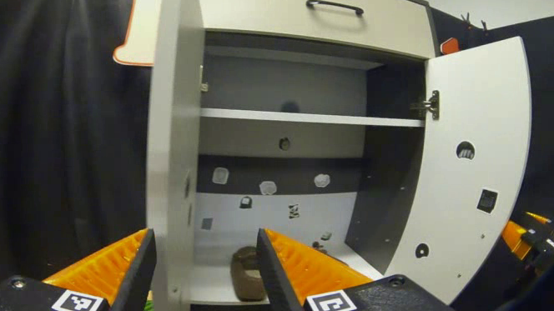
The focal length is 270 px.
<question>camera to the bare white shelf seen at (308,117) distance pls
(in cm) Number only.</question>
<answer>40.9</answer>
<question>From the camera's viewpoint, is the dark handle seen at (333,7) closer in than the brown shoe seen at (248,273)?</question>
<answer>yep</answer>
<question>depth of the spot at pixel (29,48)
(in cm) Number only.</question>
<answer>36.7</answer>
